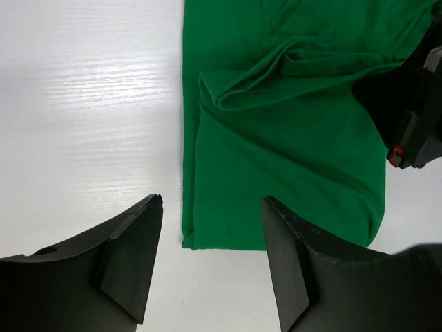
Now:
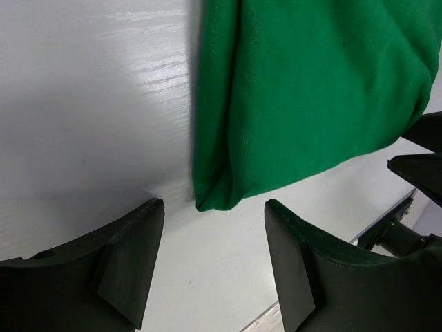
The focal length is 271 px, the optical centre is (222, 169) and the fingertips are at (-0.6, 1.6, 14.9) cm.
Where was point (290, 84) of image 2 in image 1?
[227, 185]
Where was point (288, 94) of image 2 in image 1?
[226, 189]
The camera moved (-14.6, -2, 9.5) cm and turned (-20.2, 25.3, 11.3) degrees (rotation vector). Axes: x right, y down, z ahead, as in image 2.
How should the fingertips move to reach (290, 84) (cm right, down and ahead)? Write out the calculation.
Match in image 1: (227, 185)
Lens distortion: small
Corrected for the turn = (227, 185) rotated by (20.2, -25.3, -11.3) degrees = (90, 95)
Disparity in x = 90 - 290 = -200 px
Pixels from centre = 90 - 222 = -132 px
Depth = (focal length × move right - pixels from centre × move ahead) / disparity = (271 × (-14.6) - (-132) × 9.5) / (-200) = (-3956.6 - (-1254)) / (-200) = -2702.6 / (-200) = 13.5 cm
Right of the camera = (x - centre x) × depth / focal length = (290 - 222) × 13.5 / 271 = 3.4 cm
Down from the camera = (y - centre y) × depth / focal length = (84 - 169) × 13.5 / 271 = -4.2 cm
Offset = (right, down, depth) - fingertips = (3.4, -4.2, 13.5) - (-0.6, 1.6, 14.9) = (4.0, -5.8, -1.4) cm
Would closing now pinch that exact spot? no
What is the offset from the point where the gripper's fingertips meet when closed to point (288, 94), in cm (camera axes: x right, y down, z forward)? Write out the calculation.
Match in image 1: (226, 189)
Lens distortion: small
Corrected for the turn = (226, 189) rotated by (20.2, -25.3, -11.3) degrees = (90, 99)
Disparity in x = 90 - 288 = -198 px
Pixels from centre = 90 - 222 = -132 px
Depth = (focal length × move right - pixels from centre × move ahead) / disparity = (271 × (-14.6) - (-132) × 9.5) / (-198) = (-3956.6 - (-1254)) / (-198) = -2702.6 / (-198) = 13.6 cm
Right of the camera = (x - centre x) × depth / focal length = (288 - 222) × 13.6 / 271 = 3.3 cm
Down from the camera = (y - centre y) × depth / focal length = (94 - 169) × 13.6 / 271 = -3.8 cm
Offset = (right, down, depth) - fingertips = (3.3, -3.8, 13.6) - (-0.6, 1.6, 14.9) = (3.9, -5.4, -1.3) cm
Would closing now pinch that exact spot? no
